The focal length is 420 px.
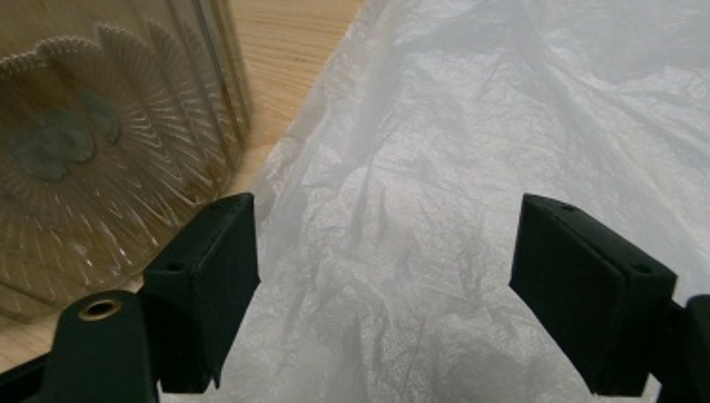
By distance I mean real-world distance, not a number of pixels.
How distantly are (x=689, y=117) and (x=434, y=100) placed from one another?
107 mm

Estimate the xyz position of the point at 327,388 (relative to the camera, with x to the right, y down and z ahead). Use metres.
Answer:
(-0.009, 0.057, 0.127)

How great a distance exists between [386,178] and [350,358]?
69mm

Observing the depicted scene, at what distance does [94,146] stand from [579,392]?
0.16 m

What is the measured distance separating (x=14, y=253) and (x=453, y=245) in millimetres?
137

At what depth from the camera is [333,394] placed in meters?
0.13

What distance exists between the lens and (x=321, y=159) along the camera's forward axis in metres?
0.17

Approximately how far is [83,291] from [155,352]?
100 mm

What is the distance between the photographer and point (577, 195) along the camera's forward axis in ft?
0.52

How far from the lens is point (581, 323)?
0.08 metres

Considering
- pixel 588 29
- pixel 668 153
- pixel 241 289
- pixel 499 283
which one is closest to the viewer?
pixel 241 289

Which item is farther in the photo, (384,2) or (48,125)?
(384,2)

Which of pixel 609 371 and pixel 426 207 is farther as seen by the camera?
pixel 426 207

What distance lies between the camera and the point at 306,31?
0.22m

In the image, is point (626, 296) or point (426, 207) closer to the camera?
point (626, 296)

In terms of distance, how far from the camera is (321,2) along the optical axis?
236mm

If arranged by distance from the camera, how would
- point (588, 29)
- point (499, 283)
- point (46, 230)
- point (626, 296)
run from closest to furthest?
point (626, 296) < point (46, 230) < point (499, 283) < point (588, 29)

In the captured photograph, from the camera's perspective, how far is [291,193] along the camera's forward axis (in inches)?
6.48

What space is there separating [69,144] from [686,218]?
0.660 feet

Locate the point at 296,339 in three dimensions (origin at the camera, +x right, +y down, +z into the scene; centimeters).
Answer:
(-1.9, 4.5, 13.5)

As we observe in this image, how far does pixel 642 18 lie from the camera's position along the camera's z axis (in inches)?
8.41

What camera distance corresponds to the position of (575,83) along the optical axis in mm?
188

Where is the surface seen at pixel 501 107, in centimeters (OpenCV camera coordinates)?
(6.4, -4.1, 18.2)
